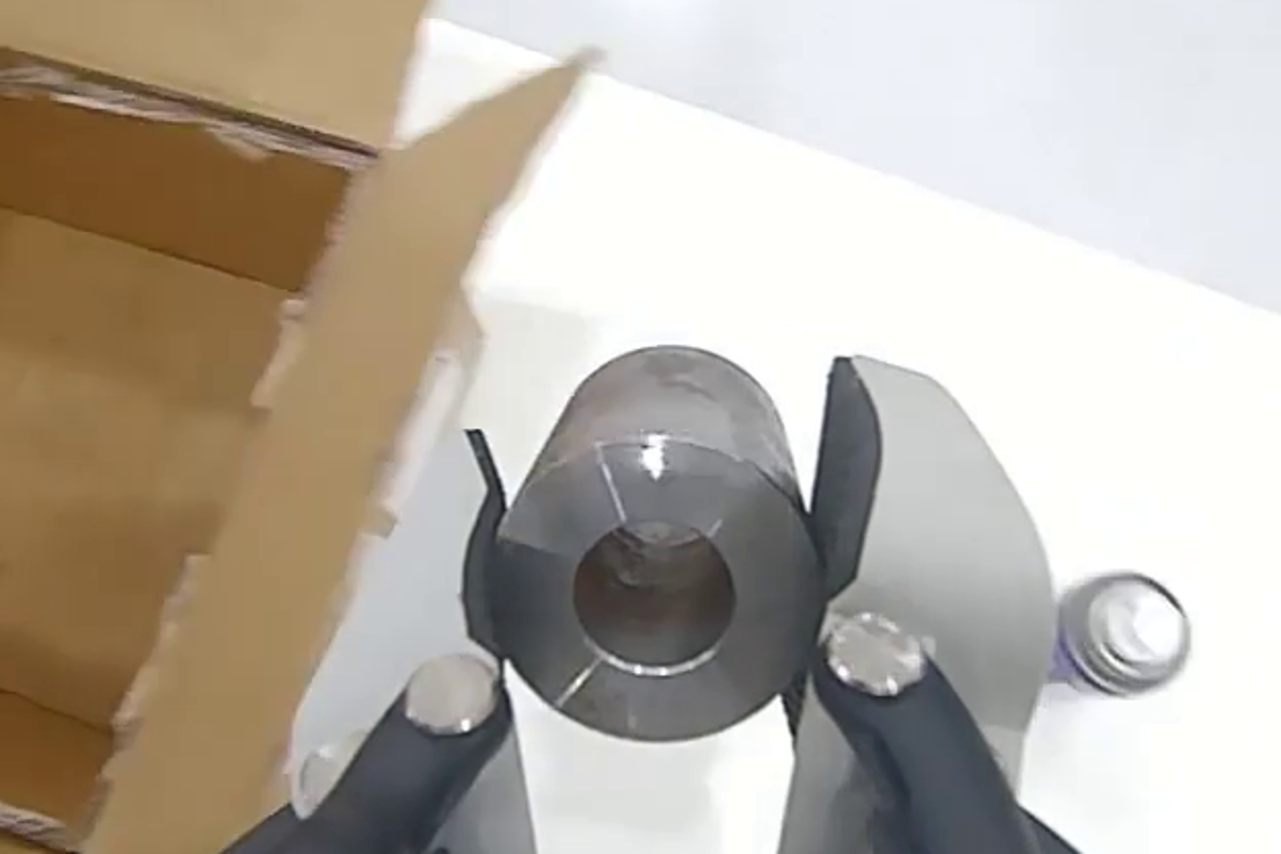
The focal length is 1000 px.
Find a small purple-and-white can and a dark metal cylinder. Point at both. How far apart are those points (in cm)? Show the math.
Small purple-and-white can: pixel (1117, 635), depth ≈ 33.7 cm
Dark metal cylinder: pixel (647, 545), depth ≈ 10.5 cm
Offset in the image plane ≈ 16.4 cm
Depth offset = 33.7 − 10.5 = 23.2 cm
Straight-line distance = √(offset in the image plane² + depth offset²) = √(16.4² + 23.2²) = 28.4 cm
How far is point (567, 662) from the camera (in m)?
0.104
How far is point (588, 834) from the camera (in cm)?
41.5
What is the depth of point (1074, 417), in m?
0.456
